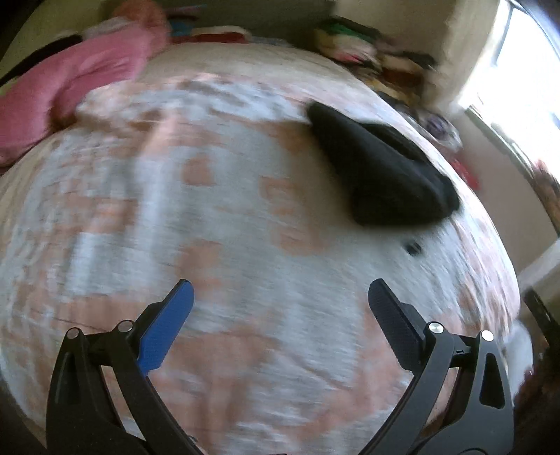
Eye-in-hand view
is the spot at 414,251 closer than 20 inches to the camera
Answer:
yep
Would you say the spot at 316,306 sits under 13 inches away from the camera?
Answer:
yep
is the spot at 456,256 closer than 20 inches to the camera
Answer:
yep
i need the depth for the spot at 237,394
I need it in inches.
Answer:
roughly 4.3 inches
